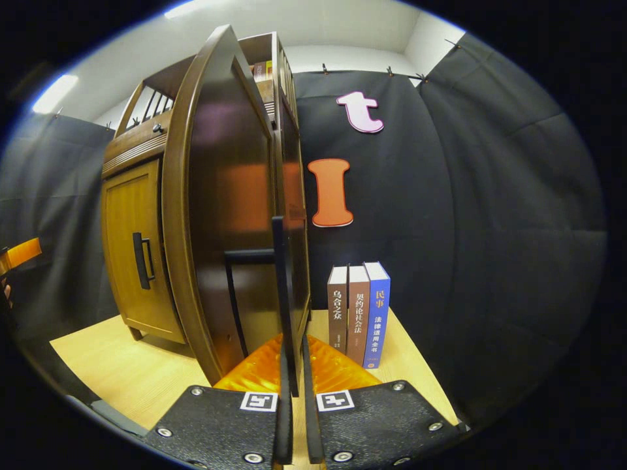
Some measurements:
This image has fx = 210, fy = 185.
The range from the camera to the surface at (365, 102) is 814 millimetres.
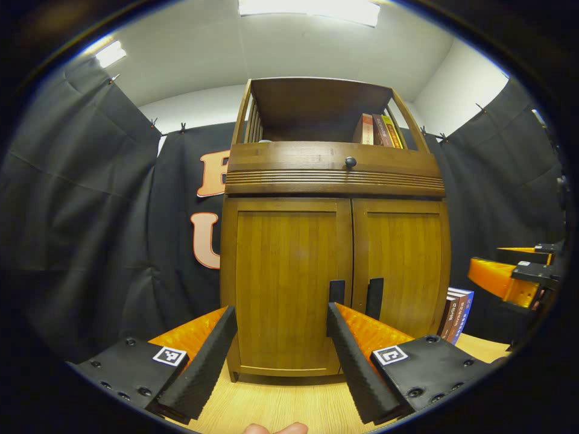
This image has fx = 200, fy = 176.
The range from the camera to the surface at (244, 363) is 324 millimetres.
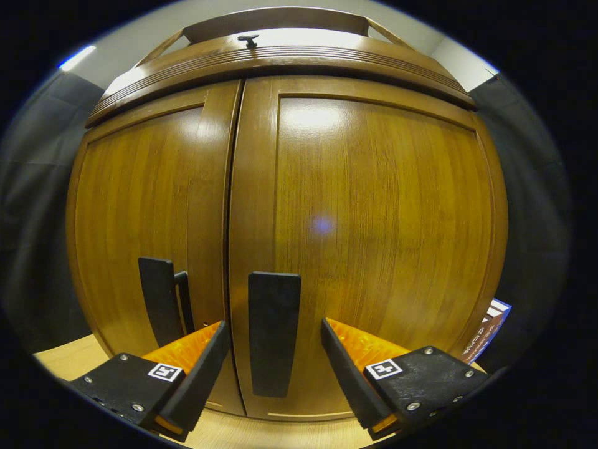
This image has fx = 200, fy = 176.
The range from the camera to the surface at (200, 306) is 148 millimetres.
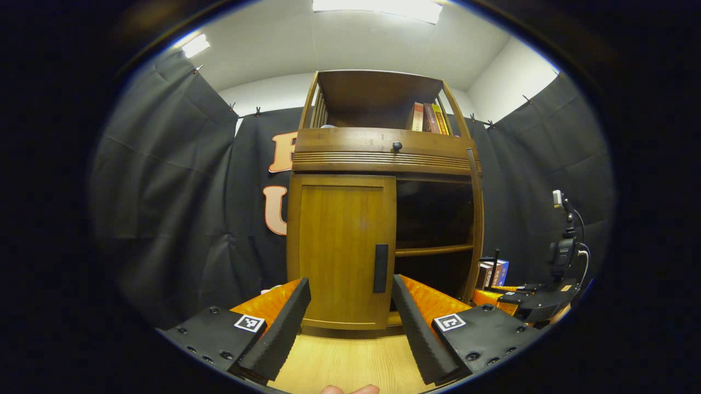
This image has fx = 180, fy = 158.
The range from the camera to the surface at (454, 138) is 457 millimetres.
